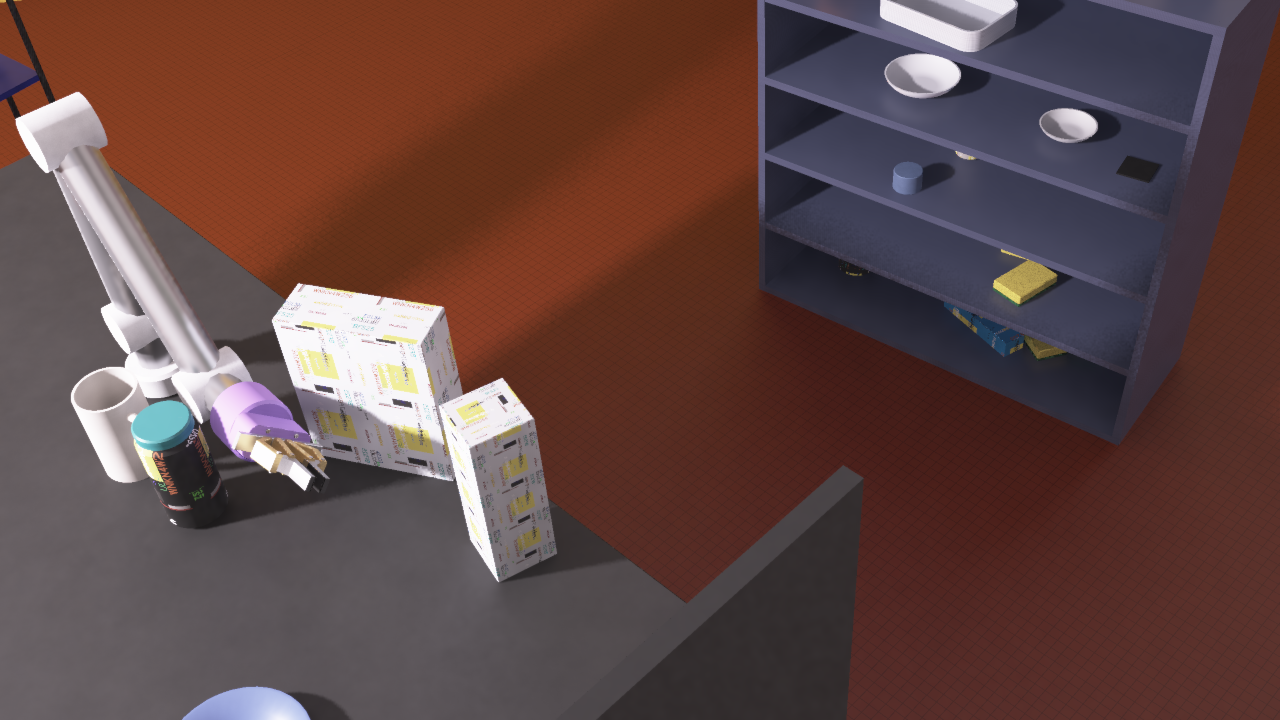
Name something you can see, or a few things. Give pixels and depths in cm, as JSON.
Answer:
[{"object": "box", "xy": [500, 478], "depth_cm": 131.1}, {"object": "jar", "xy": [179, 464], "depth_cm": 141.2}]

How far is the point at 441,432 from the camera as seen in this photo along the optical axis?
1.454 metres

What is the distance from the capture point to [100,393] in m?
1.526

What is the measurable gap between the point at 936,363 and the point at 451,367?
5.170ft

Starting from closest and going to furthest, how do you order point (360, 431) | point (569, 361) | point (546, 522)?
point (546, 522), point (360, 431), point (569, 361)

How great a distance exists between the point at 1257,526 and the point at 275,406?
6.006 feet

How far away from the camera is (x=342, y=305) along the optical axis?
1.418 m

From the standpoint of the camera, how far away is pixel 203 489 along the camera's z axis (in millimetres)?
1450

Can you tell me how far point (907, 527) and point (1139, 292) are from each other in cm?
58.3

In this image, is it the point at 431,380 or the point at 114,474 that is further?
the point at 114,474

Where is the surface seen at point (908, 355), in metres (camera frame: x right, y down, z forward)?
(0.556, -0.009, 2.838)

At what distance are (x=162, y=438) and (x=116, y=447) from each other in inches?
5.61

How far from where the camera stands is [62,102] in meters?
1.408

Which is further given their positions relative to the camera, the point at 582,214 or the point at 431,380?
the point at 582,214

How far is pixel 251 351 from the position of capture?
1686 mm

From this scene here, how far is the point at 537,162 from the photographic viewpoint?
342.2cm

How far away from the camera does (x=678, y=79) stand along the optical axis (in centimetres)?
365.6

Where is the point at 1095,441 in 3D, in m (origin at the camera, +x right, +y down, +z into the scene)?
(0.876, 0.157, 2.634)
